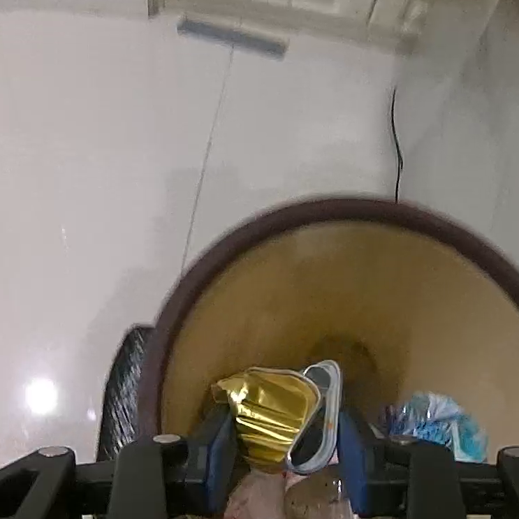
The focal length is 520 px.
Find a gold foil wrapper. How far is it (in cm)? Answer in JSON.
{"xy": [274, 405], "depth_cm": 14.8}
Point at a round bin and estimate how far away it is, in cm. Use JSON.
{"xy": [441, 311], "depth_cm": 36.3}
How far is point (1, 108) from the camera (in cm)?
90.1
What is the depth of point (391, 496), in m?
0.100
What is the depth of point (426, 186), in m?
0.804
